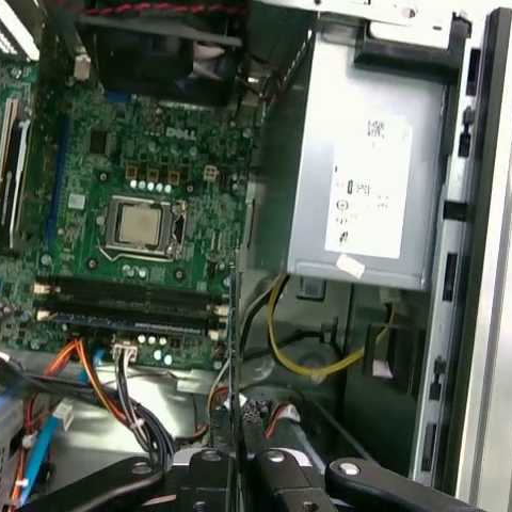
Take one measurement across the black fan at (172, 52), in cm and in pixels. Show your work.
Actual span ≈ 9.4 cm
Opposite edges: (89, 52), (242, 52)
Span in pixels = 242 − 89 = 153 px
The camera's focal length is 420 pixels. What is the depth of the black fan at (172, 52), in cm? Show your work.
Distance = focal length × actual span ÷ span in pixels = 420 × 9.4 ÷ 153 = 25.8 cm
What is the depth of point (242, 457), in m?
0.13
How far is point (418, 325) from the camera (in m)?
0.24
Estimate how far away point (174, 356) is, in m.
0.37
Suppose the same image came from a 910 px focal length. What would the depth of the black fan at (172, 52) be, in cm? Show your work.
Distance = focal length × actual span ÷ span in pixels = 910 × 9.4 ÷ 153 = 55.9 cm
